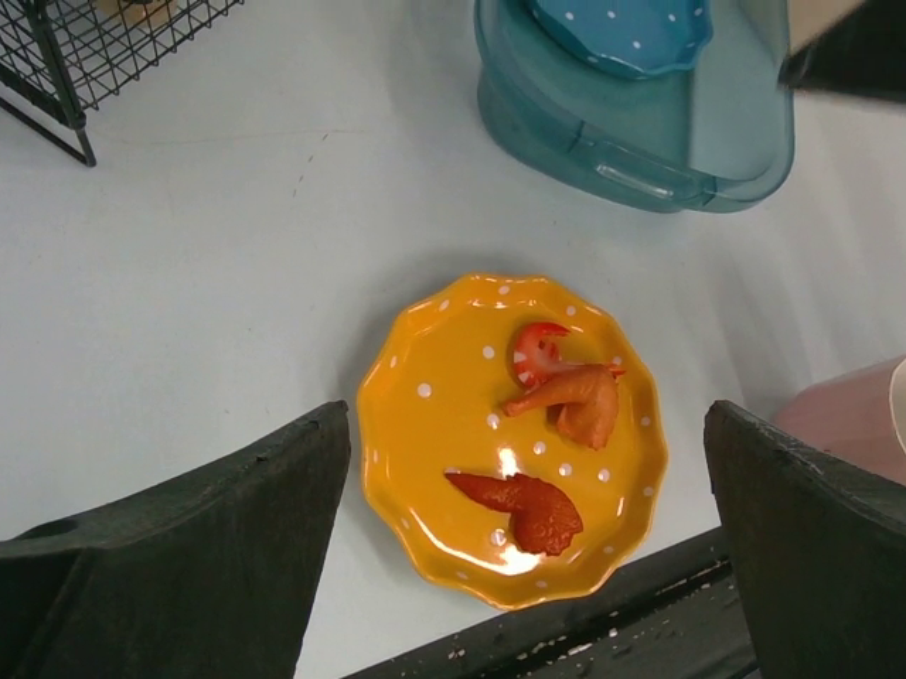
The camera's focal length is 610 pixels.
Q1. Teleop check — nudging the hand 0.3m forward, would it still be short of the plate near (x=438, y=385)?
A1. No

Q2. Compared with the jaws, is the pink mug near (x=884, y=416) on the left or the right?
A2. right

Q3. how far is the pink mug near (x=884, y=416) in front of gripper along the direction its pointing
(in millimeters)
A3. 121

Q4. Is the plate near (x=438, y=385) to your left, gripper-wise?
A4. Yes

